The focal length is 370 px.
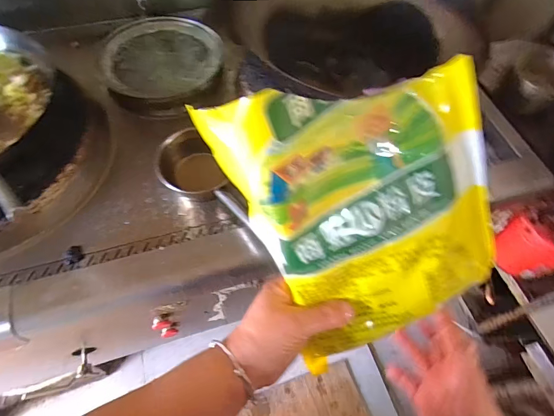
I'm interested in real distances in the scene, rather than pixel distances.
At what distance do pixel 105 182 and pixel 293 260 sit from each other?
2.027 ft

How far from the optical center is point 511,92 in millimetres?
988

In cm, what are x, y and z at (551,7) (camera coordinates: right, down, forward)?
(82.4, -60.1, 109.9)

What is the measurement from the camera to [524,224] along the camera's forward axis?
996 mm

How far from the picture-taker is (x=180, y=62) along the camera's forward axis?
35.94 inches

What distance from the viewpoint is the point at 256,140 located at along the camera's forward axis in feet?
0.787

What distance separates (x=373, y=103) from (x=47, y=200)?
2.188ft

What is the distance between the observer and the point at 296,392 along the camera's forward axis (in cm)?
124.0

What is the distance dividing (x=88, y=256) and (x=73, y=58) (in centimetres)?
55.3

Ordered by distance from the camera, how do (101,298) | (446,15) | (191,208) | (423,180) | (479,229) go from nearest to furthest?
1. (423,180)
2. (479,229)
3. (101,298)
4. (191,208)
5. (446,15)

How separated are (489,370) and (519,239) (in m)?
0.595

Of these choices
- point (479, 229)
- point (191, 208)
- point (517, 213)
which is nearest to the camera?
point (479, 229)

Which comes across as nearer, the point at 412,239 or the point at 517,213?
the point at 412,239

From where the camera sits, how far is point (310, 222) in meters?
0.278

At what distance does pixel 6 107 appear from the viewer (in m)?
0.707

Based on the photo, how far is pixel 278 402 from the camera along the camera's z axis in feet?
4.001

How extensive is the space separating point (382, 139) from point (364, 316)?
0.166 m

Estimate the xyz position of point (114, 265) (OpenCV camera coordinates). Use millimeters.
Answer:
(-289, 101, 648)

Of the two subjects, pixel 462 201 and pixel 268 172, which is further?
pixel 462 201

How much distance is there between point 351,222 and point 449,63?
13.5cm

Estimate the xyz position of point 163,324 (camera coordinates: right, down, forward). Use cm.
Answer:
(-23.2, 23.7, 74.7)

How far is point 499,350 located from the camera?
1.300 meters

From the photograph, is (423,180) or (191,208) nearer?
(423,180)
